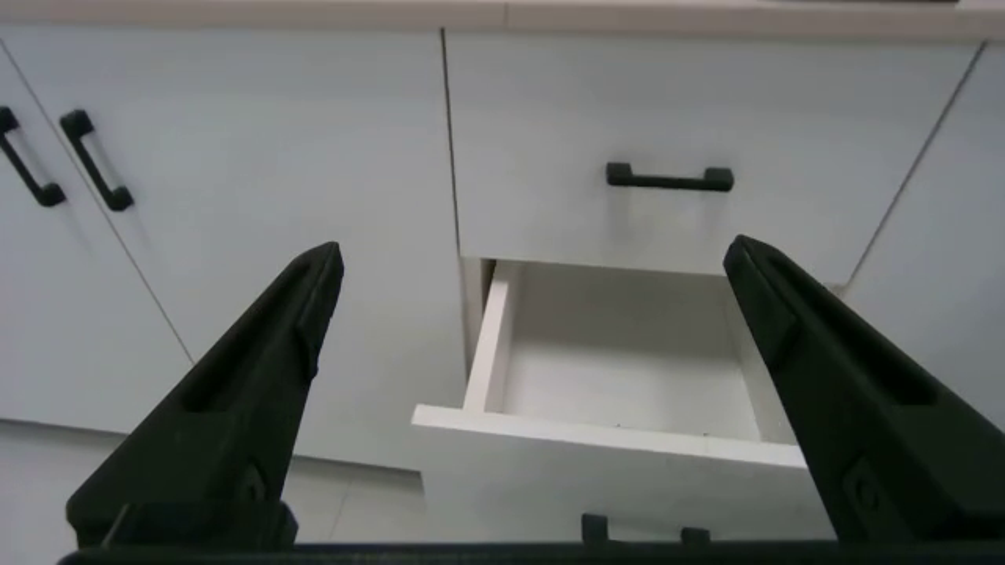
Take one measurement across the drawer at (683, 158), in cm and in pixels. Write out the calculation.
Real size ~ 35.8 cm
Endpoints: (454, 153), (910, 164)
Size in the image = sqrt((910 - 454)**2 + (164 - 153)**2) = 456 px
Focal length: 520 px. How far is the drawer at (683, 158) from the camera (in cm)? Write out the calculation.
Distance from the camera = focal length * real size / size in the image = 520 * 35.8 / 456 = 40.8 cm
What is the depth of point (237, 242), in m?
0.523
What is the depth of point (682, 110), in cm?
38.7
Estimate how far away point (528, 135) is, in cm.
41.3
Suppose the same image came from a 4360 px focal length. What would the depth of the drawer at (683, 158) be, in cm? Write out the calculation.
Distance from the camera = focal length * real size / size in the image = 4360 * 35.8 / 456 = 342.3 cm
